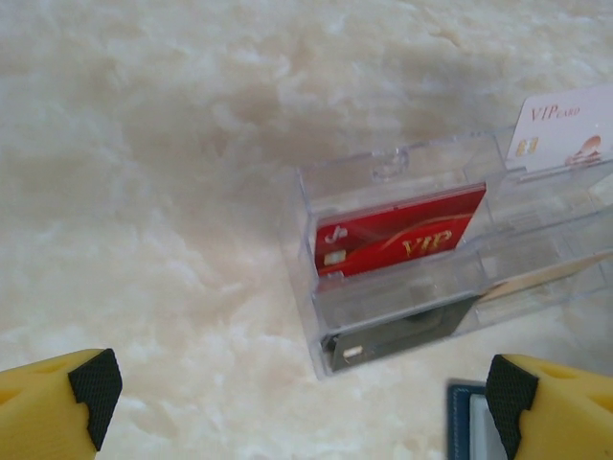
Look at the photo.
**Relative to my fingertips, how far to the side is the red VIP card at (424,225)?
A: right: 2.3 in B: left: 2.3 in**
A

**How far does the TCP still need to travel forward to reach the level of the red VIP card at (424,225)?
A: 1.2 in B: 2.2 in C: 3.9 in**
C

